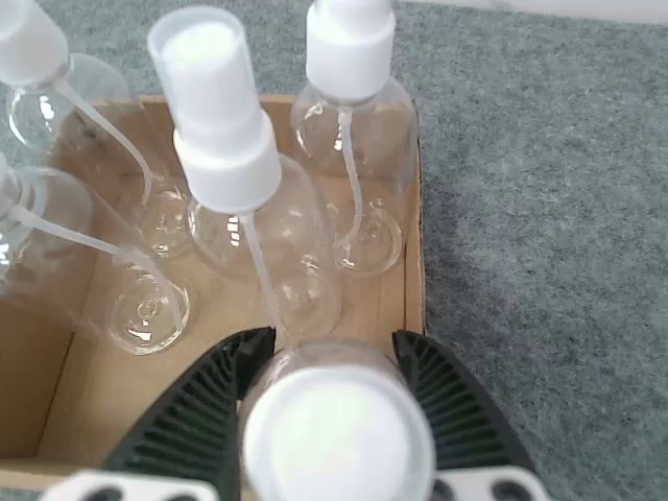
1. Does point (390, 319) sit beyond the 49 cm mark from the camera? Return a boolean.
false
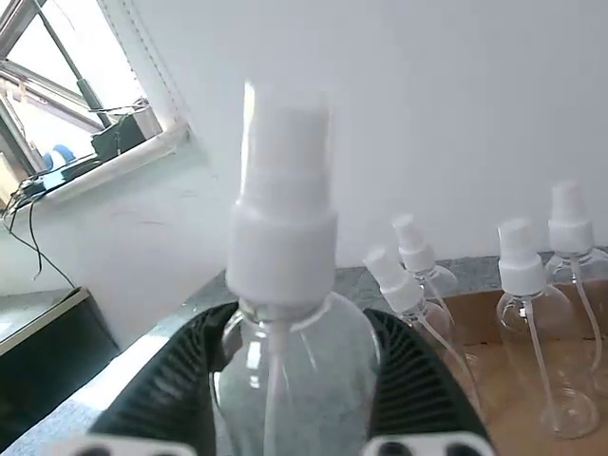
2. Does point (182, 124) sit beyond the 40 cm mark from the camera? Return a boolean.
true
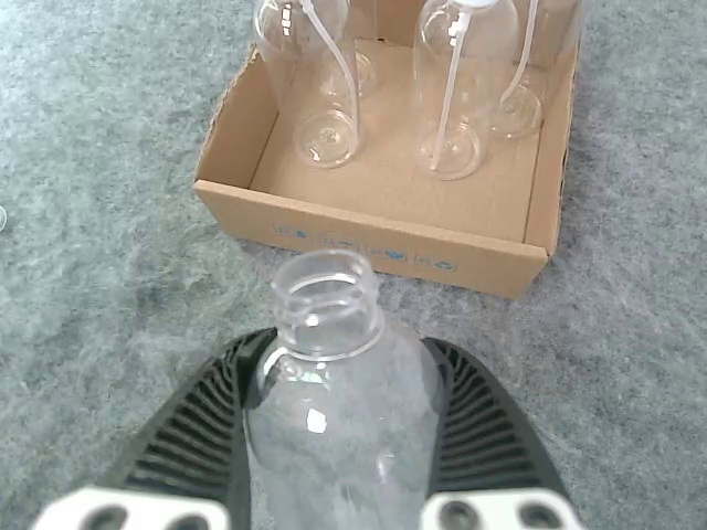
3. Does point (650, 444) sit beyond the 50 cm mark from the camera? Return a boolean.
false
